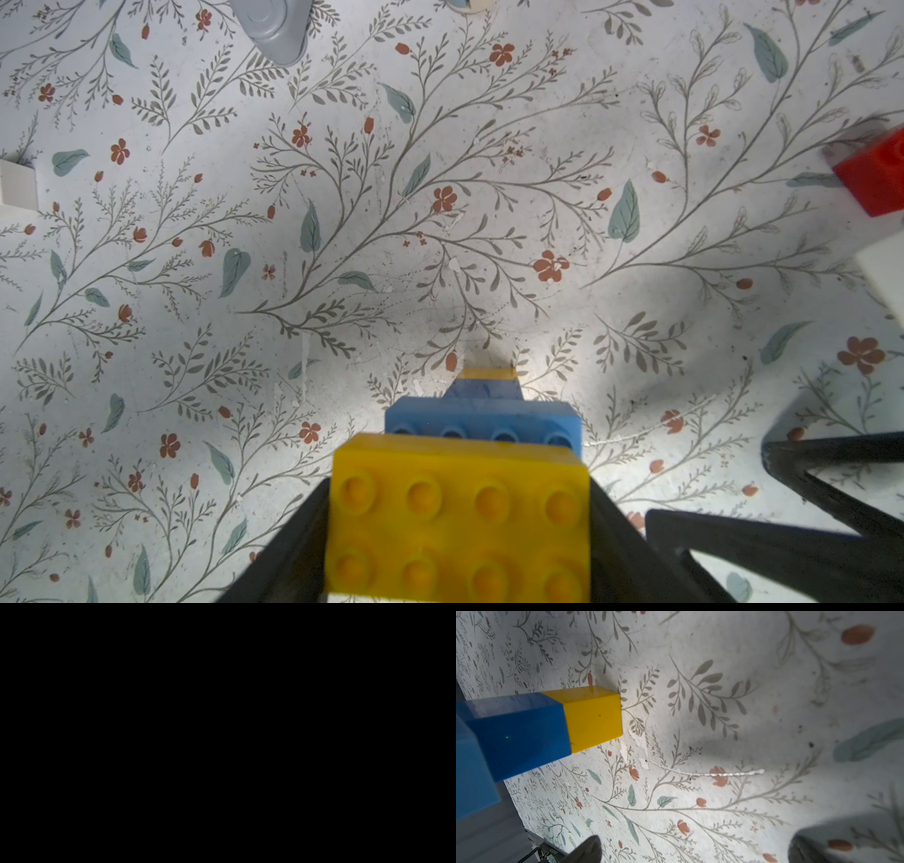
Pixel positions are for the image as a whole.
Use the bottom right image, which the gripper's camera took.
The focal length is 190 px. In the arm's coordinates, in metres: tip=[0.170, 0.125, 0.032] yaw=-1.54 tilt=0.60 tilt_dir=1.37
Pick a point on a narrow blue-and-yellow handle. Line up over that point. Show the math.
Narrow blue-and-yellow handle: pixel (556, 723)
Going straight down, the gripper lands at: (722, 814)
Error right in the picture ≈ -0.089 m
Error up in the picture ≈ 0.049 m
Picture right, in the arm's axes = (cos(yaw), sin(yaw)) = (cos(-1.54), sin(-1.54)) = (0.031, -1.000)
Picture up, in the arm's axes = (-sin(yaw), cos(yaw)) = (1.000, 0.031)
Move = error right × picture right + error up × picture up = -0.089 × (0.031, -1.000) + 0.049 × (1.000, 0.031) = (0.046, 0.091) m
Target = tip + move = (0.170, 0.125) + (0.046, 0.091) = (0.216, 0.216) m
Distance to move = √(0.046² + 0.091²) = 0.102 m
Lined up before the move (within 0.02 m)? 0.102 ≥ 0.02, so no
